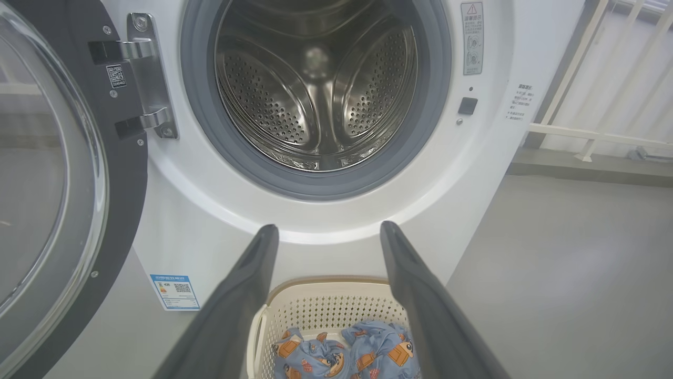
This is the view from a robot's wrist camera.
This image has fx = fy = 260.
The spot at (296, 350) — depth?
0.430m
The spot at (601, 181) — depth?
1.380m
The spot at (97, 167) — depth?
0.180m
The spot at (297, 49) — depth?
0.595m
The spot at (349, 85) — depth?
0.644m
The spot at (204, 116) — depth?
0.328m
